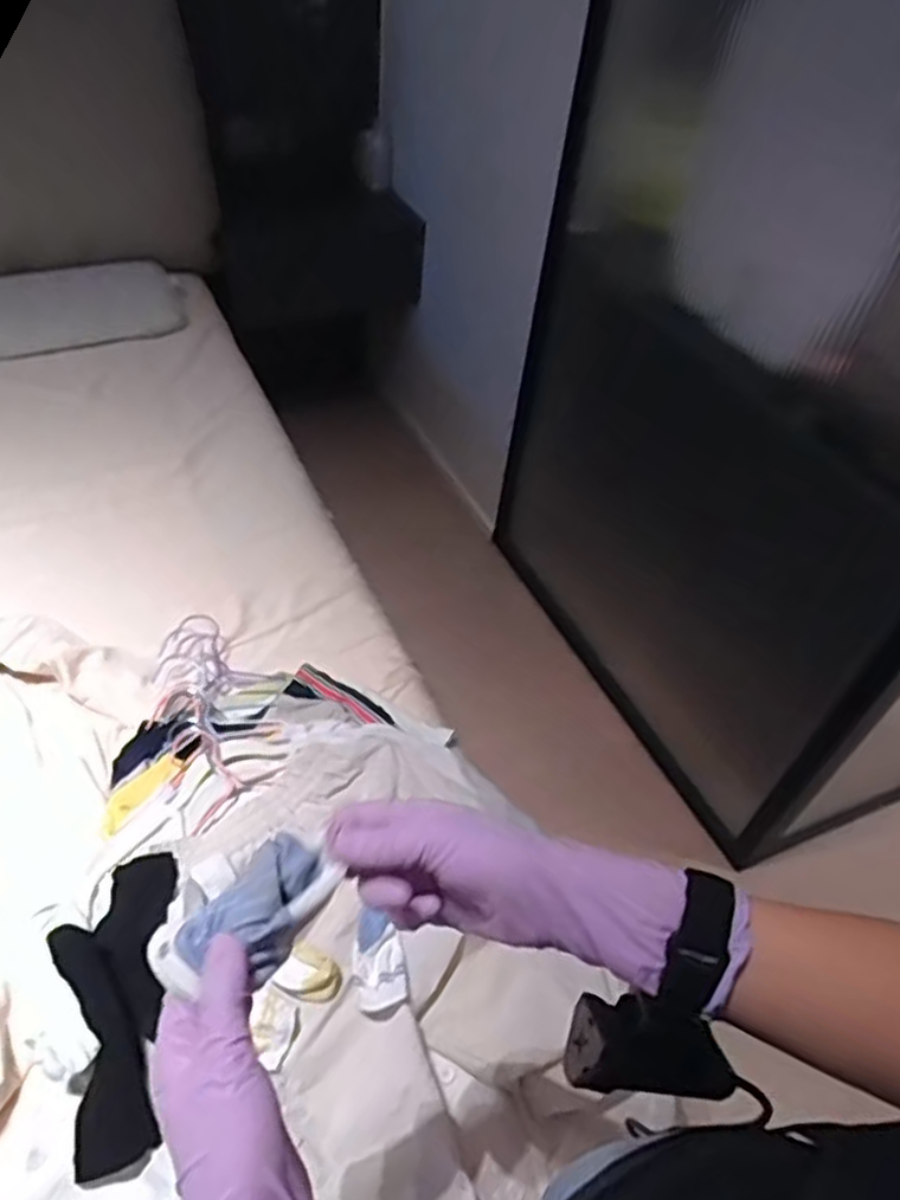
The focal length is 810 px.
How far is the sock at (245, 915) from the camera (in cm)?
38.6
